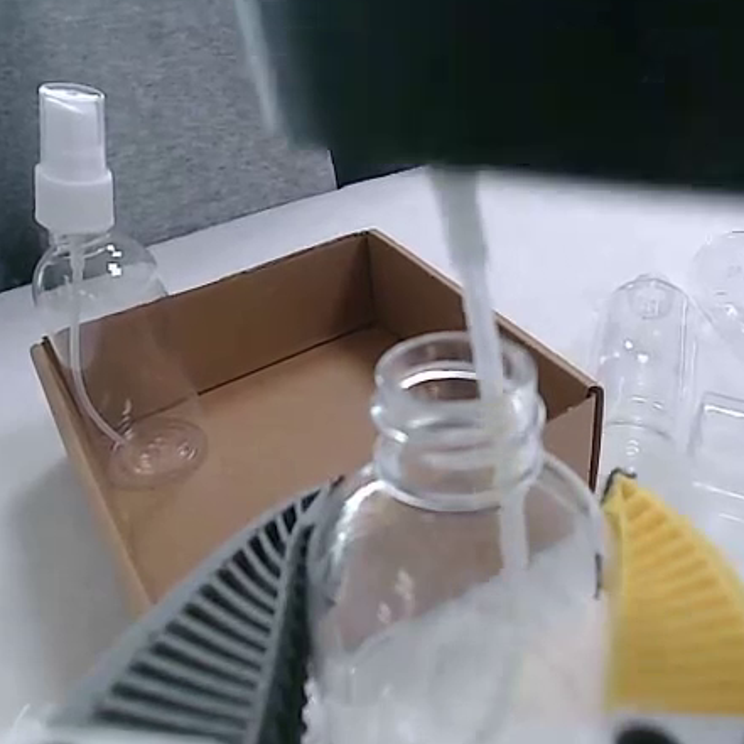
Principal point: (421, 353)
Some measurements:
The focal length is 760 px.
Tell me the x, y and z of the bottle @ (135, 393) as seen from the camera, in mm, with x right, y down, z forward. (-112, 15, 296)
